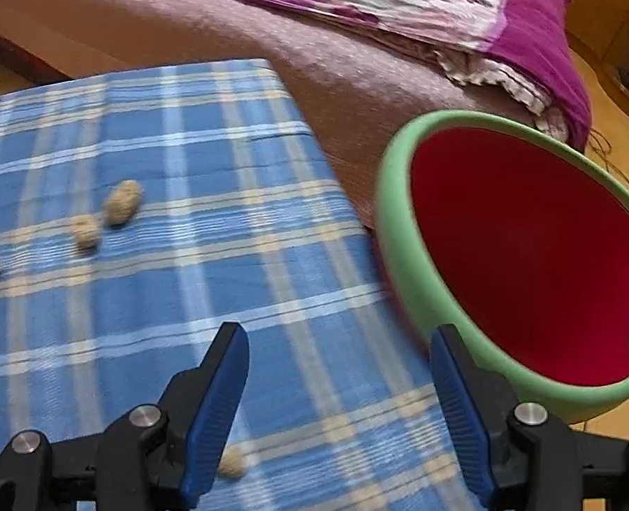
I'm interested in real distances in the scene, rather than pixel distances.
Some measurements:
Question: How long would a straight line from the point at column 306, row 74 to the point at column 612, row 71 be?
Answer: 2.265 meters

Question: distance camera the point at column 172, row 92
Answer: 0.332 meters

Question: Quick check: how far is the point at column 501, row 469 from the point at column 491, row 122?
Answer: 0.316 meters

Question: Is it more than 0.58 meters from the camera to the point at column 491, row 122? True or false?
Answer: false

Question: Say which is nearer to the lens: the point at column 306, row 74 or the point at column 501, row 469.
Answer: the point at column 501, row 469

Question: Let me know the depth of the point at column 471, row 22.
Answer: 0.574 meters

Question: Give me the range from the camera to the point at column 612, row 71.
Answer: 1.880 meters

